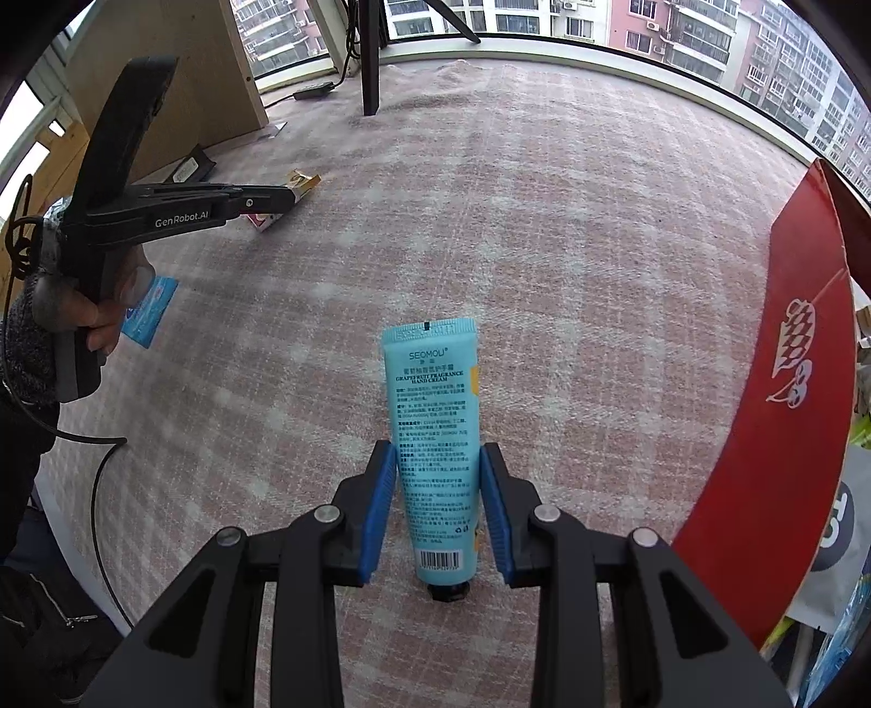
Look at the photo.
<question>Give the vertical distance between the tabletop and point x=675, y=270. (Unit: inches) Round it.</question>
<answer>0</answer>
